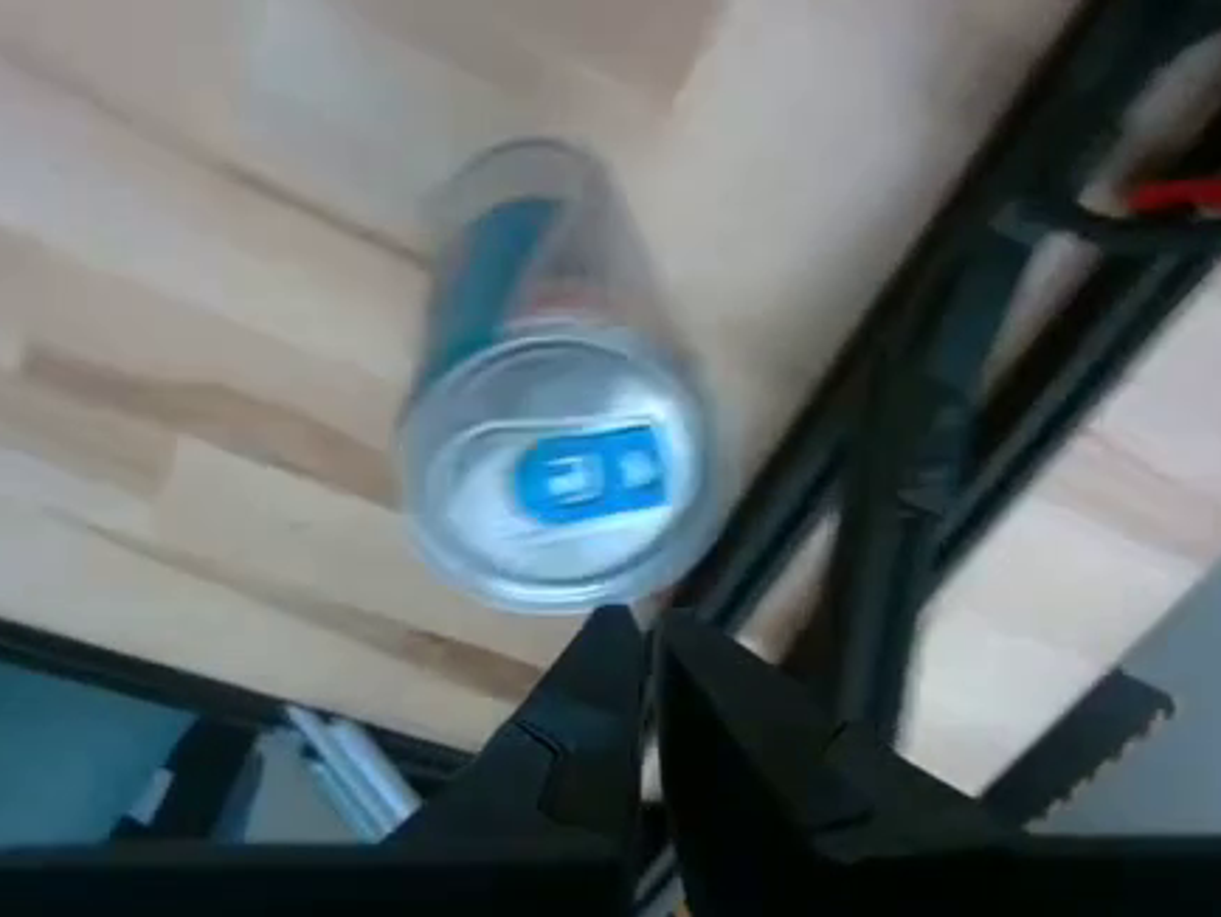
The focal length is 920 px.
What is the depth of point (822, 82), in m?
0.242
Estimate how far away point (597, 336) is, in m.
0.135
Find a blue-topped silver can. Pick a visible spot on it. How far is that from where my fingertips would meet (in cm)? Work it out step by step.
Where the fingertips would meet: at (664, 655), depth ~ 10.9 cm
Blue-topped silver can: at (555, 440), depth ~ 14.1 cm
Ahead = object depth - fingertip depth = 14.1 - 10.9 = 3.2 cm
Right of the fingertips ~ -1.4 cm
Down from the fingertips ~ -2.8 cm
Total distance = sqrt(ahead**2 + right**2 + down**2) = sqrt(3.2**2 + (-1.4)**2 + (-2.8)**2) = 4.5 cm
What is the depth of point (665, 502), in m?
0.149
